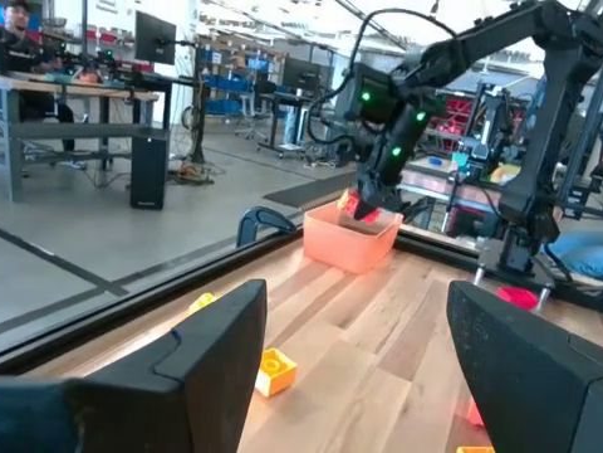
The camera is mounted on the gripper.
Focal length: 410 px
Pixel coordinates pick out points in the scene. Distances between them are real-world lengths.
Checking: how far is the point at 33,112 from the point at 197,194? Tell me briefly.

approx 1.46 meters

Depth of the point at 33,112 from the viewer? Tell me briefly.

Approximately 3.21 meters.

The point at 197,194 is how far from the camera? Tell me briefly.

4.10 meters from the camera.

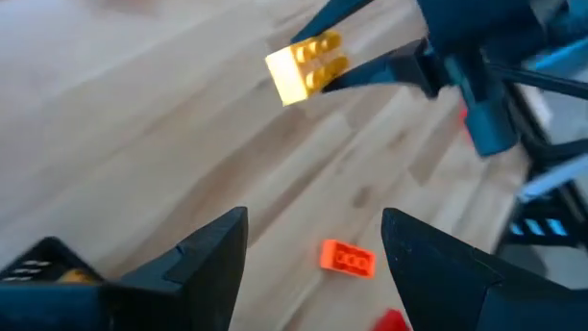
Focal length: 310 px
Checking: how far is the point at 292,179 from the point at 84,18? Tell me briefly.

approx 0.26 meters

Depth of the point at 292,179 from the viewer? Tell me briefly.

Approximately 0.37 meters.

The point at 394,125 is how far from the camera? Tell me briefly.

0.47 meters from the camera.

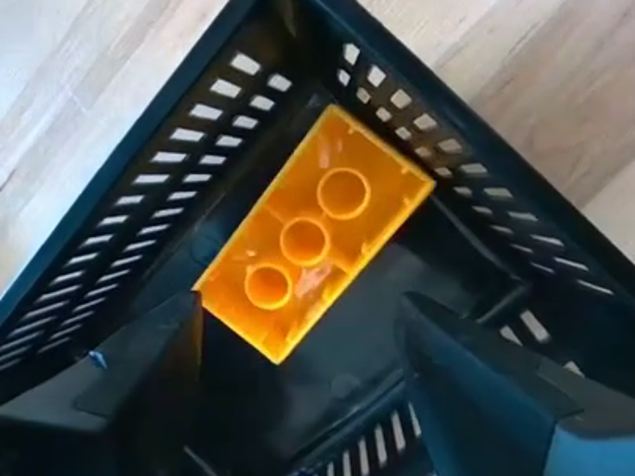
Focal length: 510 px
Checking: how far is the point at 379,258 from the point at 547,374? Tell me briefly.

approx 0.08 meters

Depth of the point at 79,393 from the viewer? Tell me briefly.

Approximately 0.06 meters.

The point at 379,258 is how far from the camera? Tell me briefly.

0.15 meters from the camera.

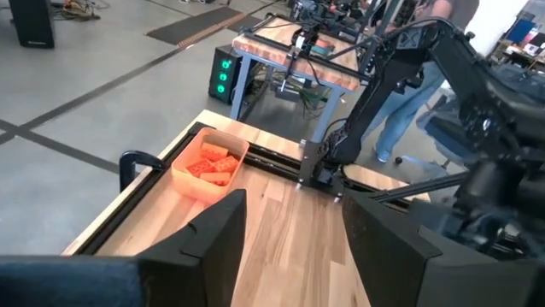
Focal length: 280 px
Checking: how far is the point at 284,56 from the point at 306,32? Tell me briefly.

approx 0.21 meters

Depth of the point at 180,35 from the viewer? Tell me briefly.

Approximately 3.88 meters.

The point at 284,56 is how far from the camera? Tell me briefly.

1.64 meters from the camera.

